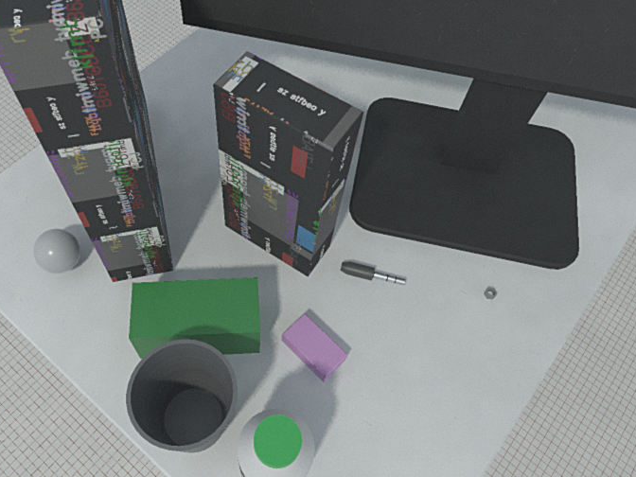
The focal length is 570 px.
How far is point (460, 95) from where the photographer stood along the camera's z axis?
0.649 m

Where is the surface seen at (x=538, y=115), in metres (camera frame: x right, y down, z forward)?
(0.243, -0.135, 0.644)

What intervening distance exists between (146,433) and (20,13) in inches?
10.09

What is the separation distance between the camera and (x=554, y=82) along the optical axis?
462 mm

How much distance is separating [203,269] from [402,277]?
183 mm

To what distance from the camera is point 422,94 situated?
64.4cm

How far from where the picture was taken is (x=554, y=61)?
1.456 feet

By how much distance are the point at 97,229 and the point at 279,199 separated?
0.462ft

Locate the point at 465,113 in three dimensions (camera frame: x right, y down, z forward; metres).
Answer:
(0.131, -0.112, 0.520)

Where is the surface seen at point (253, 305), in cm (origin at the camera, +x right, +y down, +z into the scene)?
(-5.1, 5.3, 44.5)

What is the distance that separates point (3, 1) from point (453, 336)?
415mm

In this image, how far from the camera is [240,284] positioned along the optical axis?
45.3 cm

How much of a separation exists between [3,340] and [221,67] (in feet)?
3.026

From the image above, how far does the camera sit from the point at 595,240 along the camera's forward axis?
0.571 m

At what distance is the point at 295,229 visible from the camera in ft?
1.519

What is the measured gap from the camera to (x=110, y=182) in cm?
37.4

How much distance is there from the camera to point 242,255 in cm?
52.5

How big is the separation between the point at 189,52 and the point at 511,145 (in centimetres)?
36.5
